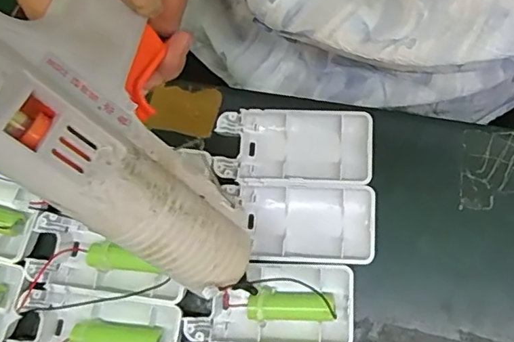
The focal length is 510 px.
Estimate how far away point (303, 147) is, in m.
0.309
